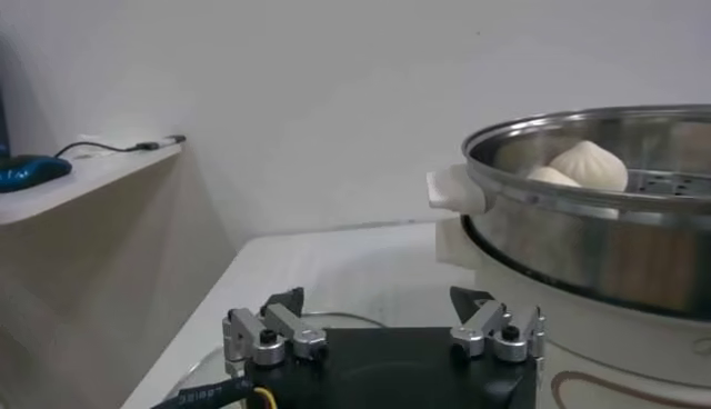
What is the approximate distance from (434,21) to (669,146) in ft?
1.203

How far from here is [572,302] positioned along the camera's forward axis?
0.241 m

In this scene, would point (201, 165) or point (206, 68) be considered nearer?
point (206, 68)

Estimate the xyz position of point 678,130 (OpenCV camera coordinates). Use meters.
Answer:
(0.340, -0.082, 0.385)

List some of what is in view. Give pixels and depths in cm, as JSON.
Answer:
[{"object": "steamer", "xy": [589, 245], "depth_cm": 22.0}]

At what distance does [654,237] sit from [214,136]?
66.4 cm

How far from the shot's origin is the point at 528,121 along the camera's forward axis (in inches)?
16.59

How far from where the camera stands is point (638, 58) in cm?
57.8

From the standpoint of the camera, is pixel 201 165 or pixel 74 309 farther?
pixel 74 309

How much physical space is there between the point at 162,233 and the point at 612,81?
88.7 cm

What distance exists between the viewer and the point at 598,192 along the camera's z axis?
8.14 inches

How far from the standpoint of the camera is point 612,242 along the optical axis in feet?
0.692

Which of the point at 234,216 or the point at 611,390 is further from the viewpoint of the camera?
the point at 234,216

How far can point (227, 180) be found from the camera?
2.332 ft

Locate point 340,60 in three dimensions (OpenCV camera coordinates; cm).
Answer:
(-3.1, -24.8, 61.4)

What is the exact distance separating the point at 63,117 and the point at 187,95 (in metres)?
0.258

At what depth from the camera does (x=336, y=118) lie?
2.135ft

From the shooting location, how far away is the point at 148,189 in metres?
0.729
